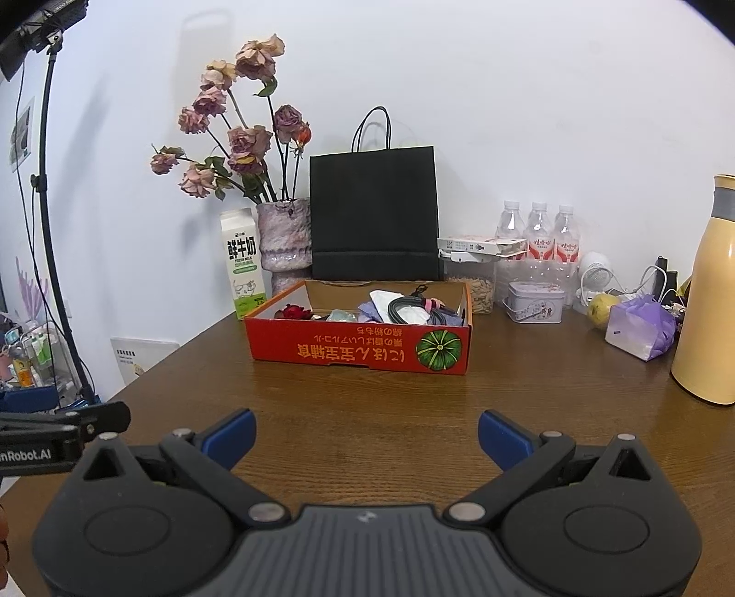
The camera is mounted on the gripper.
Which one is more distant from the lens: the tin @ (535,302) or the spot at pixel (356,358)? The tin @ (535,302)
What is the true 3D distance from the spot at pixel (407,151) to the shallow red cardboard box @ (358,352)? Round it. 38 centimetres
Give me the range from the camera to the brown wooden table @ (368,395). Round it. 41 centimetres
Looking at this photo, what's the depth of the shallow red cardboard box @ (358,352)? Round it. 46 centimetres
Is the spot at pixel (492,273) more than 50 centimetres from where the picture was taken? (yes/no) Yes
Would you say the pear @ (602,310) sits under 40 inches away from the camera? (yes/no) Yes
